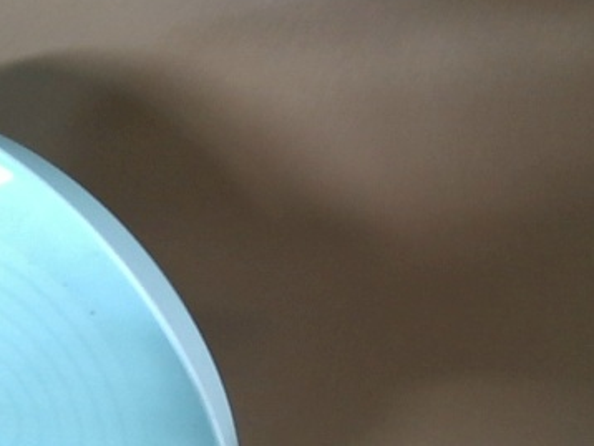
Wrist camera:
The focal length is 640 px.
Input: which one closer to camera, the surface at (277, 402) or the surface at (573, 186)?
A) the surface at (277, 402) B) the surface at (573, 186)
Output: B
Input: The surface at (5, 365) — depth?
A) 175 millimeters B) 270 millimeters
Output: A
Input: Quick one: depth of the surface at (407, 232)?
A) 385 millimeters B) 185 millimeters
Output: B
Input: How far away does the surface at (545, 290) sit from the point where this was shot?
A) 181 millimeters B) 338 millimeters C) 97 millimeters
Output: A
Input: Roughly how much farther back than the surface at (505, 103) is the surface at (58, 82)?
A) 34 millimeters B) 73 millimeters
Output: A
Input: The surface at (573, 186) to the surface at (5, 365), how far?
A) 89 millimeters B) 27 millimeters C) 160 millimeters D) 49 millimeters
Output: C
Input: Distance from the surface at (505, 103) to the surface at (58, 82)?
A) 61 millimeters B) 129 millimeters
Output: B
